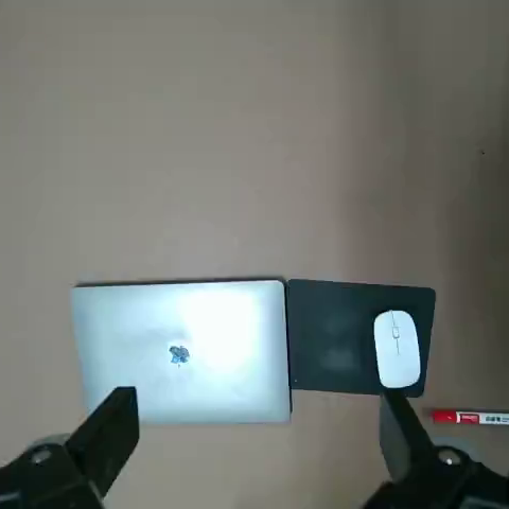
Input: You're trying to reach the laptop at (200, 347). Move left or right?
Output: Left.
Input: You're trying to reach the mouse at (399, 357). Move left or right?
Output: Right.
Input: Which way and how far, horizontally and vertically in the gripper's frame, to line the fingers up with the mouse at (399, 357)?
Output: 15.9 cm right, 13.3 cm down.
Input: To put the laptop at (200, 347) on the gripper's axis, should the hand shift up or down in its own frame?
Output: Down.
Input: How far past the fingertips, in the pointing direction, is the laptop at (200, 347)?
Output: 41.5 cm.
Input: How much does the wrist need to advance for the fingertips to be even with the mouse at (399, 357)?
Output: 39.4 cm.
